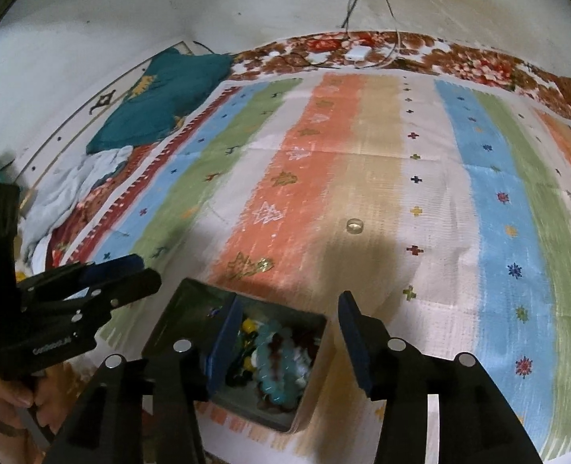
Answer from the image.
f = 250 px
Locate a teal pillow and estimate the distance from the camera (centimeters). (163, 96), 66.0 centimetres
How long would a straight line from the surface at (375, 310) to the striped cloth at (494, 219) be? About 20.6 centimetres
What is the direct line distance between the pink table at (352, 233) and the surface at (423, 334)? Not in the image
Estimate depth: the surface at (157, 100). About 65.0 centimetres
